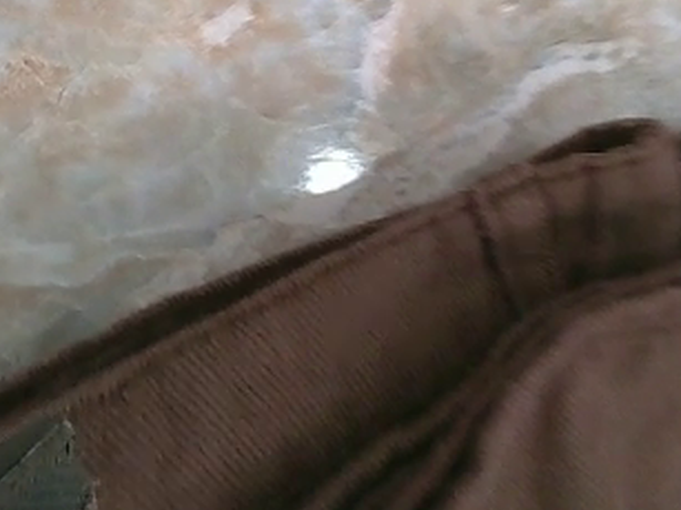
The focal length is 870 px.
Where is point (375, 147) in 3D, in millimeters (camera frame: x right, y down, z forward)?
(7, -22, 179)

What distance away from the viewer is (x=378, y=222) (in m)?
0.177

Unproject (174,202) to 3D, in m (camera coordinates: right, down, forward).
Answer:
(-0.031, -0.010, 0.167)

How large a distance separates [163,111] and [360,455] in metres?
0.071

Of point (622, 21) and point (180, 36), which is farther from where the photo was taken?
point (622, 21)

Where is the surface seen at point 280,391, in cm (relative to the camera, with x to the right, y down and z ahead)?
(-0.9, 2.2, 14.6)

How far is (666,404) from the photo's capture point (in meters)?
0.181

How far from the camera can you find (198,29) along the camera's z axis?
0.162 metres

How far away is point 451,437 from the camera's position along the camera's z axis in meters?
0.149

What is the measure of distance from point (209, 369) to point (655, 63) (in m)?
0.130

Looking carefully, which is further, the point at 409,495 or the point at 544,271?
the point at 544,271

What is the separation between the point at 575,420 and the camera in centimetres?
16.6

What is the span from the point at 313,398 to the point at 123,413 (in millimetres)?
31

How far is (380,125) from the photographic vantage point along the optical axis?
17.9 centimetres

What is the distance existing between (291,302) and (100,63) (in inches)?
2.19

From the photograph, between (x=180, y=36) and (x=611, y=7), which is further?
(x=611, y=7)

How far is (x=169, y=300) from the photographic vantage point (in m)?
0.164

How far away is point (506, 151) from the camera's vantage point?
0.624ft

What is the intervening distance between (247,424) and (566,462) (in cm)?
6.4

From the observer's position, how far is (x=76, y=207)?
0.161 meters
